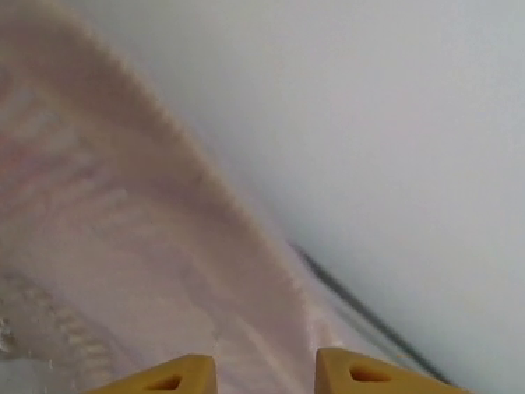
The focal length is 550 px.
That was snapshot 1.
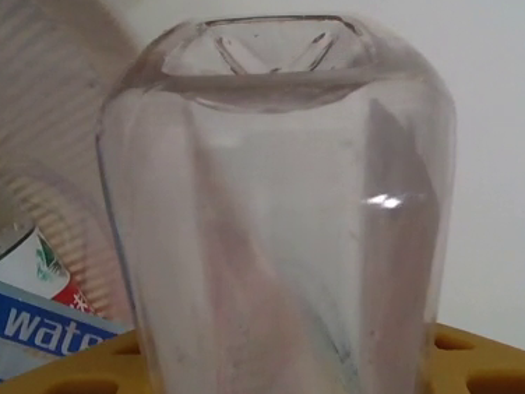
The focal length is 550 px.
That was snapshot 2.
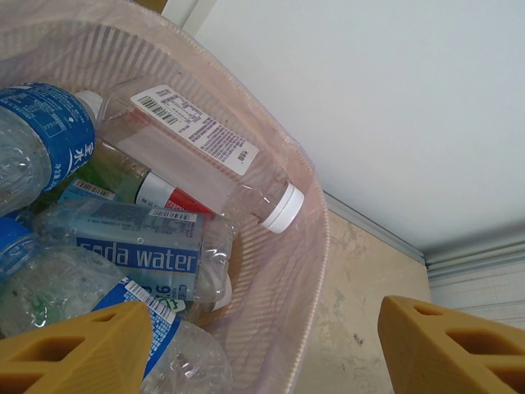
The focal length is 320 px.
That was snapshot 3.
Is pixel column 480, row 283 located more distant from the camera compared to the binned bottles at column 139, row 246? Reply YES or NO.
YES
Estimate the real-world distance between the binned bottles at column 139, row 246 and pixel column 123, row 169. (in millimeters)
It's about 94 mm.
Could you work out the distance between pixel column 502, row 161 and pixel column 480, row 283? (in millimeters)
approx 369 mm
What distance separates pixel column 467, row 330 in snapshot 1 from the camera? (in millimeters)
Approximately 700 mm.
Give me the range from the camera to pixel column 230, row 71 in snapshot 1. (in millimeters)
Maybe 470 mm.
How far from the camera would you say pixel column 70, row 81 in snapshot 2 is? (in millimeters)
Its depth is about 226 mm.
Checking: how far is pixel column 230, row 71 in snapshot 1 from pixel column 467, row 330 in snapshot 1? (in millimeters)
Roughly 463 mm.
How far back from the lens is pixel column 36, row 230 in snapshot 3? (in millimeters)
195 mm from the camera.
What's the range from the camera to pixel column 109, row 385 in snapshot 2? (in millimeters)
About 75 mm.
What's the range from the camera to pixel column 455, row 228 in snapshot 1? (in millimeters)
The depth is 543 mm.
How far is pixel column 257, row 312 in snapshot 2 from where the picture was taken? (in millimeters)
The depth is 67 mm.
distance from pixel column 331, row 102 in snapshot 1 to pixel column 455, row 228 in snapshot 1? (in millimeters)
Just about 192 mm.
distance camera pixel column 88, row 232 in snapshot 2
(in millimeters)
266 mm, roughly.
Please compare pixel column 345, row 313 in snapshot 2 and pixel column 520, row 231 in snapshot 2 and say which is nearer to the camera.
It's pixel column 345, row 313 in snapshot 2.
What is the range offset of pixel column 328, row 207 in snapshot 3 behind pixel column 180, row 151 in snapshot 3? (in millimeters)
The gap is 529 mm.
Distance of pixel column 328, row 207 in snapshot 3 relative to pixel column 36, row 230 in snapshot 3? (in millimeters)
Just about 649 mm.
